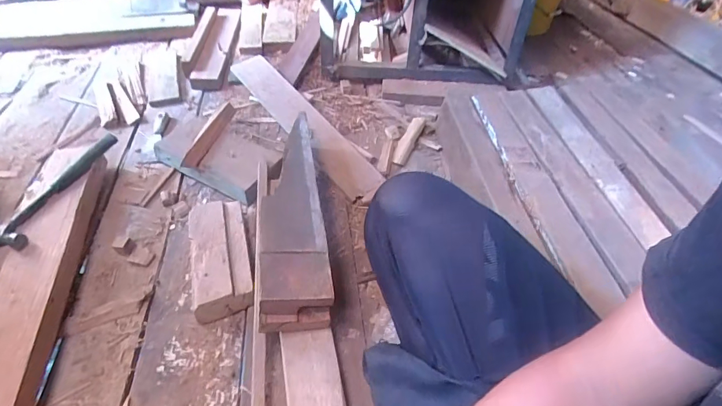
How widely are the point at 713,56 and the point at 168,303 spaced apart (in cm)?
176.8

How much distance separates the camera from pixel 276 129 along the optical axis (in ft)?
3.659

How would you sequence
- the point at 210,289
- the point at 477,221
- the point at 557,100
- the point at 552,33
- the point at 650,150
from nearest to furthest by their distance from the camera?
1. the point at 477,221
2. the point at 210,289
3. the point at 650,150
4. the point at 557,100
5. the point at 552,33

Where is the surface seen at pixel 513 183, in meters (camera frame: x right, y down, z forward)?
(0.320, -0.041, 0.849)

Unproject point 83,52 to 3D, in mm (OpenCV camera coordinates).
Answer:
(-938, -507, 1367)

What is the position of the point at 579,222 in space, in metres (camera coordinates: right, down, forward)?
(0.426, 0.038, 0.791)

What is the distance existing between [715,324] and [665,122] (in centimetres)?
112.5

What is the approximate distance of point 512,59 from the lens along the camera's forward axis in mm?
1199

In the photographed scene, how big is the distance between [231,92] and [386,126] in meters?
0.482

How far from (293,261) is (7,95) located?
1.119 metres

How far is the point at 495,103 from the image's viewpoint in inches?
41.42

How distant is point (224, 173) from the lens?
36.20 inches

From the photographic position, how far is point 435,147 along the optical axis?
1.082 m

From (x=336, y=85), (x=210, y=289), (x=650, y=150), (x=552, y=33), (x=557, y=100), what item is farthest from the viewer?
(x=552, y=33)

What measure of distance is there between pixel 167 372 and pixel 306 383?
24.1 cm

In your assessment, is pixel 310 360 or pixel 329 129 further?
pixel 329 129

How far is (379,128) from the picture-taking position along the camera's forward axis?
1121mm

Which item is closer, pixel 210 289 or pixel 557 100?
pixel 210 289

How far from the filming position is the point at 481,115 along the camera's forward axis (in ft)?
3.310

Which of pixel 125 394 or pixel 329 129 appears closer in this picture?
pixel 125 394

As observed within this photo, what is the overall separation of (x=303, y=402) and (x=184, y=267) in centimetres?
37.1

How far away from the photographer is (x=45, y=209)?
2.628 ft

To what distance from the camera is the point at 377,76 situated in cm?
123.5
